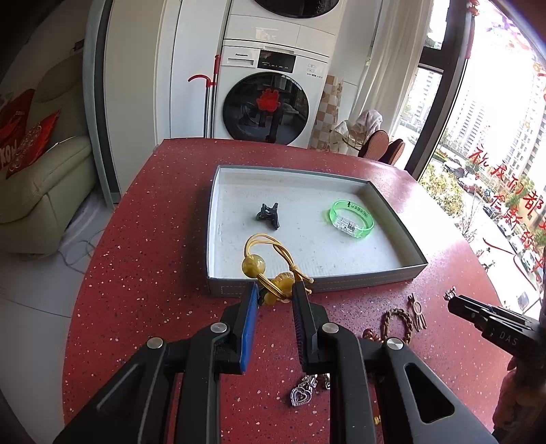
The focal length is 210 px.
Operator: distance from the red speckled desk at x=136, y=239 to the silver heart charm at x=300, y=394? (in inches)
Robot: I'd say 10.3 inches.
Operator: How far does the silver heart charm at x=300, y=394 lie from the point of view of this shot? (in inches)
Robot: The camera is 5.7 inches from the silver heart charm at x=300, y=394.
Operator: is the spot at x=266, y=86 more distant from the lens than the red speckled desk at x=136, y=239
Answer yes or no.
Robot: Yes
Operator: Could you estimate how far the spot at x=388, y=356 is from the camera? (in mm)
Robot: I'd estimate 56 millimeters.
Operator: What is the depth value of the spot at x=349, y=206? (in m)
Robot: Looks like 0.344 meters.
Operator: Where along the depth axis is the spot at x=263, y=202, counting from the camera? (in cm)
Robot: Somewhere near 32.0 centimeters.
